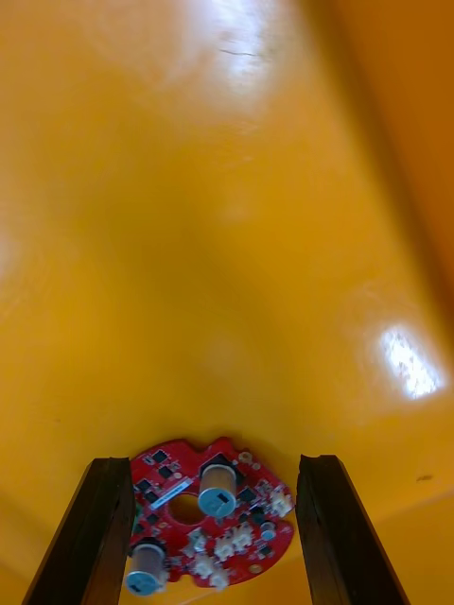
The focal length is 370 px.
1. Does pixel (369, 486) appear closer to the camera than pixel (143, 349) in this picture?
No.
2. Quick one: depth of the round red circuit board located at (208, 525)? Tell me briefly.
Roughly 7.1 inches.
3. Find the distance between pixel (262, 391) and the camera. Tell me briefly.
6.4 inches.
